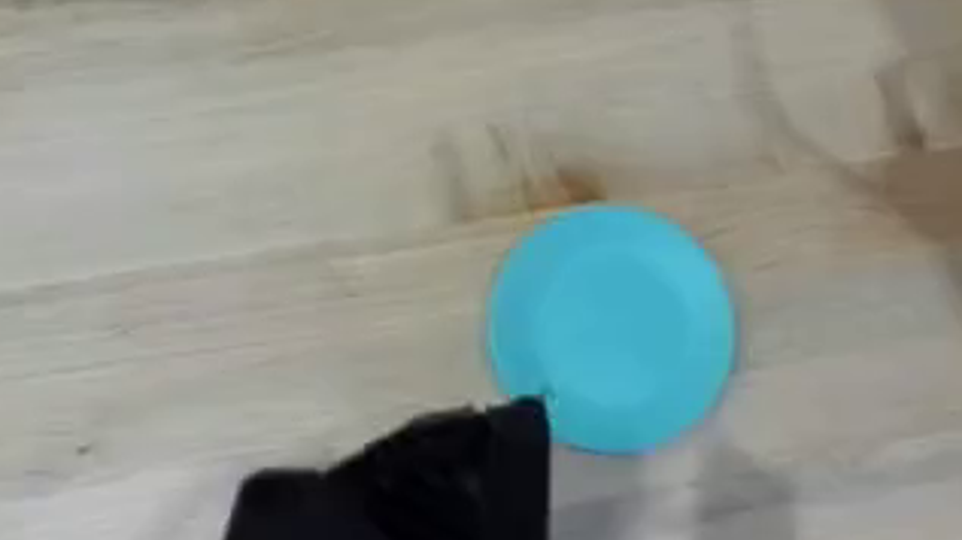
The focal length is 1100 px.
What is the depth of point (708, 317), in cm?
51.6
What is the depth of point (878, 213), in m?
0.541
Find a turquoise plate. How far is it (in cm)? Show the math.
Pixel: (608, 332)
Opposite edges: (487, 329), (735, 329)
Span in the image = 735 − 487 = 248 px
Actual span ≈ 11.6 cm
Depth = focal length × actual span ÷ span in the image = 1100 × 11.6 ÷ 248 = 51.5 cm
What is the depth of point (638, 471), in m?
0.510
